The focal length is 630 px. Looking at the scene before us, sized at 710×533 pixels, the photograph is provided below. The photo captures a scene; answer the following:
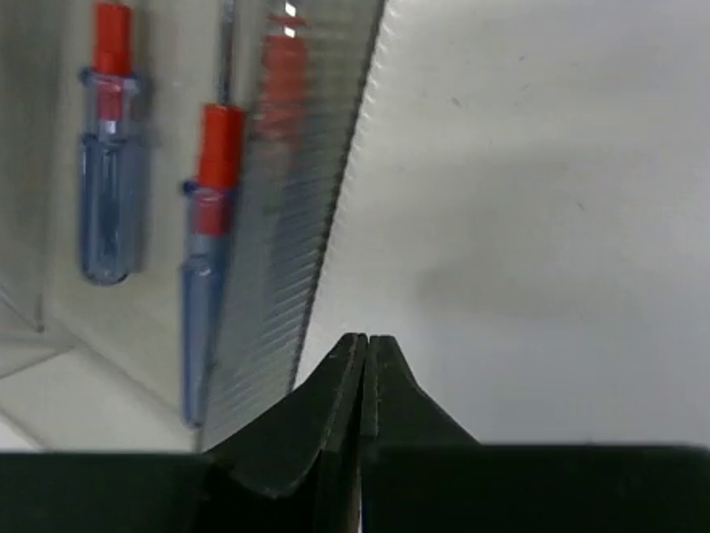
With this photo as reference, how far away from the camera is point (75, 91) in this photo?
0.250 metres

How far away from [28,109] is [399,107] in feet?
0.569

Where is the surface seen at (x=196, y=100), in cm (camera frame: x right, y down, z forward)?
(-5.3, -5.6, 21.6)

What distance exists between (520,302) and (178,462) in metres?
0.144

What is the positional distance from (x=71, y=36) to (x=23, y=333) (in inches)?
5.99

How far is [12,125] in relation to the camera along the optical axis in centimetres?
27.0

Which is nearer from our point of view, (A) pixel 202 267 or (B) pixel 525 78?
(B) pixel 525 78

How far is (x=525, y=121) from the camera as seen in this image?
0.154m

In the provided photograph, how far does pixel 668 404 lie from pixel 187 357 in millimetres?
163

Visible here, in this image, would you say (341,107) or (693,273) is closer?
(693,273)

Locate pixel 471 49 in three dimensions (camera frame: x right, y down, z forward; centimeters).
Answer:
(2.9, -5.4, 15.7)

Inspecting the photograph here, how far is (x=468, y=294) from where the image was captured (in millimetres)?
176

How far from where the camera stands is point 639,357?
0.153 m

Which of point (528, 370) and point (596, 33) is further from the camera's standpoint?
point (528, 370)

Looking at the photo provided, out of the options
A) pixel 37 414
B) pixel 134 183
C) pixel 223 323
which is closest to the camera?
pixel 223 323

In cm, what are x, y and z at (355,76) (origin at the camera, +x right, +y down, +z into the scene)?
(0.0, -5.3, 17.6)

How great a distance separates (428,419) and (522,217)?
85mm

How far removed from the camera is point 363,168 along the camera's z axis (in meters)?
0.185

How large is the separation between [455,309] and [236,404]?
0.082 meters

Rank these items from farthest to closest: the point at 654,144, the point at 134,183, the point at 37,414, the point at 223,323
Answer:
1. the point at 37,414
2. the point at 134,183
3. the point at 223,323
4. the point at 654,144

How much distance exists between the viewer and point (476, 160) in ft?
0.539

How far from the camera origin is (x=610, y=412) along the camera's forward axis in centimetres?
16.1

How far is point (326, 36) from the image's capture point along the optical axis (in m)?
0.168
